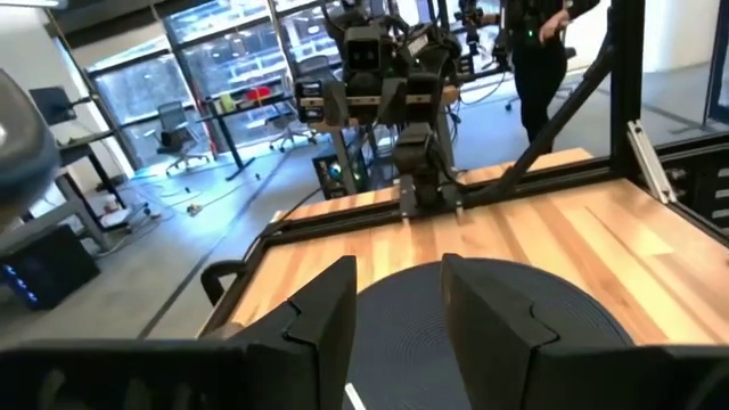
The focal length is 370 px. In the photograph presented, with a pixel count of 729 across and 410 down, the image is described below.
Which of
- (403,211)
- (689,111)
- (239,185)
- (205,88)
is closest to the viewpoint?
(403,211)

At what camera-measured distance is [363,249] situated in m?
0.699

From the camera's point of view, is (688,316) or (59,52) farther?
(59,52)

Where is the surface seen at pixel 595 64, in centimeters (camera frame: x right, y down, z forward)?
(38.6, -24.5, 61.8)

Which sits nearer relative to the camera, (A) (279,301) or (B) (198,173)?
(A) (279,301)

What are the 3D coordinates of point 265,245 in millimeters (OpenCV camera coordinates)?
(-221, 80, 806)

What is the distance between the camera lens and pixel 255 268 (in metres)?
0.737

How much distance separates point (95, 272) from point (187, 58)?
2.690 m

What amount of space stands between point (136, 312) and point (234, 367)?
2.655 meters

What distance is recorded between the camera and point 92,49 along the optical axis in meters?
4.273

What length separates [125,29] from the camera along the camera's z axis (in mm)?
4182

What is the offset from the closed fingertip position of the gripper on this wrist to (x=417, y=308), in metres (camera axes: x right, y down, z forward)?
(0.061, 0.121, 0.410)

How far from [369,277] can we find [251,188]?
3.414 metres

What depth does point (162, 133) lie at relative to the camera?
14.558ft

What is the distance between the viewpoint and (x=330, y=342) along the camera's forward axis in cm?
6.8

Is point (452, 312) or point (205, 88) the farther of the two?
point (205, 88)

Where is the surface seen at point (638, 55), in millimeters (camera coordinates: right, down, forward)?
(440, -249, 592)

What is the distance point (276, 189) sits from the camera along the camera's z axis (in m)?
3.566

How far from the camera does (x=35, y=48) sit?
3694 mm

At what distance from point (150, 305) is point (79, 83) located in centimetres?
341.5

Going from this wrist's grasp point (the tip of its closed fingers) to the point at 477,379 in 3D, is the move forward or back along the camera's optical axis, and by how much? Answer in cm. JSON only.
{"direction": "back", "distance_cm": 3.0}

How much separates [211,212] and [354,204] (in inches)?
117.57

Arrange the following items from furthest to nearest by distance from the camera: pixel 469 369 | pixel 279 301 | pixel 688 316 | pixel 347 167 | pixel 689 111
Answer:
pixel 689 111
pixel 347 167
pixel 279 301
pixel 688 316
pixel 469 369

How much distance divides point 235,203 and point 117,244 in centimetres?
109.0

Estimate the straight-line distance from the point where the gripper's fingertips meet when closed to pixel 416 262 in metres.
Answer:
0.522

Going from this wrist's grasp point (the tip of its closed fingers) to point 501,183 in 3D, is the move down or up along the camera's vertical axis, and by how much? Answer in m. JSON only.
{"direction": "up", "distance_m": 0.068}

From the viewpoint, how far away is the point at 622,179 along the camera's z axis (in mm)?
684
